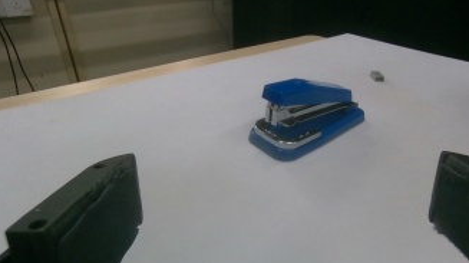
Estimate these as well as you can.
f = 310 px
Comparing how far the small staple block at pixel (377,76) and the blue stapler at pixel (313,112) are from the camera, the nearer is the blue stapler.
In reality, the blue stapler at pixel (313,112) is 7.0 cm wide.
